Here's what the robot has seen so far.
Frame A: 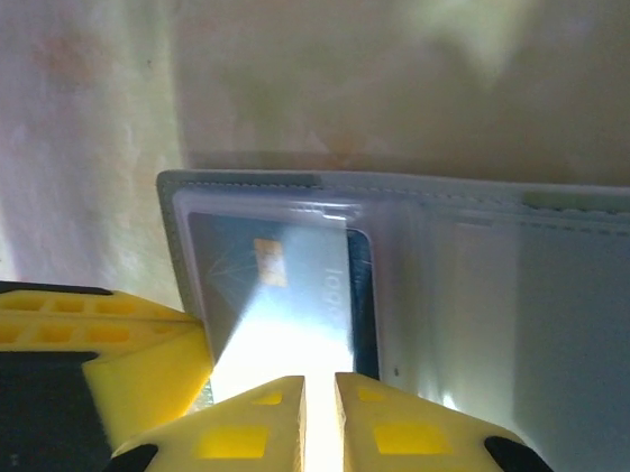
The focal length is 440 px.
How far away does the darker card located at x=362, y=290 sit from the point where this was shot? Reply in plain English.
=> From the lens, the darker card located at x=362, y=290 is about 8.8 centimetres away.
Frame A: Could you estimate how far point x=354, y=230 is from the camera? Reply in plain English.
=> From where the picture was taken, point x=354, y=230 is about 8.5 centimetres away.
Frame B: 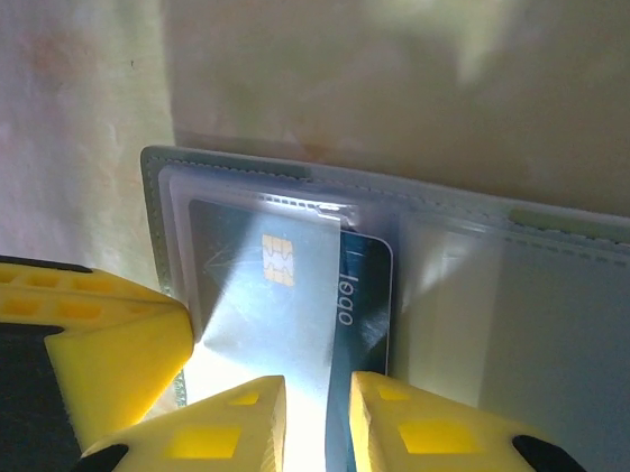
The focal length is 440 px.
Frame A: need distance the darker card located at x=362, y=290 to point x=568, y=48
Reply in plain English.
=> In the real scene, the darker card located at x=362, y=290 and point x=568, y=48 are separated by 5.4 centimetres, point to point.
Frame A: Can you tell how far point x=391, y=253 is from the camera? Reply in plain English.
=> The distance from the camera to point x=391, y=253 is 8.4 centimetres.
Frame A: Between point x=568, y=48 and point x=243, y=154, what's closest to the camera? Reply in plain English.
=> Looking at point x=568, y=48 and point x=243, y=154, what sits nearer the lens is point x=568, y=48.
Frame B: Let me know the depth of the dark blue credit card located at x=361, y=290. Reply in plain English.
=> The camera sees the dark blue credit card located at x=361, y=290 at a depth of 8.8 centimetres.
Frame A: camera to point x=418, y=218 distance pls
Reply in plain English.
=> The estimated depth of point x=418, y=218 from the camera is 8.1 centimetres.
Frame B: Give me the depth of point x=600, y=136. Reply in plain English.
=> Relative to the camera, point x=600, y=136 sits at a depth of 6.3 centimetres.
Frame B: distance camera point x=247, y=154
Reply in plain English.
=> Relative to the camera, point x=247, y=154 sits at a depth of 10.9 centimetres.
